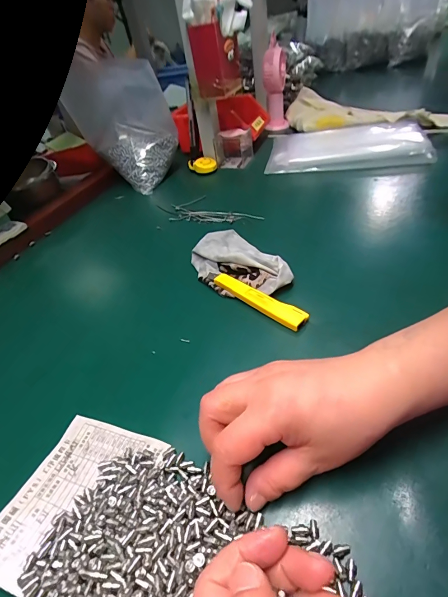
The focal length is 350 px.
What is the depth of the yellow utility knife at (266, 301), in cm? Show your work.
Edges: (214, 277), (304, 323)
Physical size parallel to the image plane ≈ 10.6 cm
Apparent size = √((304 − 214)² + (323 − 277)²) = 101 px
Depth = focal length × physical size ÷ apparent size = 350 × 10.6 ÷ 101 = 36.7 cm
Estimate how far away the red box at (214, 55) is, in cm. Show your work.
Edges: (210, 22), (224, 97)
Physical size parallel to the image plane ≈ 12.5 cm
Apparent size = √((224 − 210)² + (97 − 22)²) = 76 px
Depth = focal length × physical size ÷ apparent size = 350 × 12.5 ÷ 76 = 57.6 cm
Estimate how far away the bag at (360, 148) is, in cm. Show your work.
Edges: (268, 159), (432, 143)
Physical size parallel to the image plane ≈ 30.1 cm
Apparent size = √((432 − 268)² + (159 − 143)²) = 165 px
Depth = focal length × physical size ÷ apparent size = 350 × 30.1 ÷ 165 = 63.8 cm
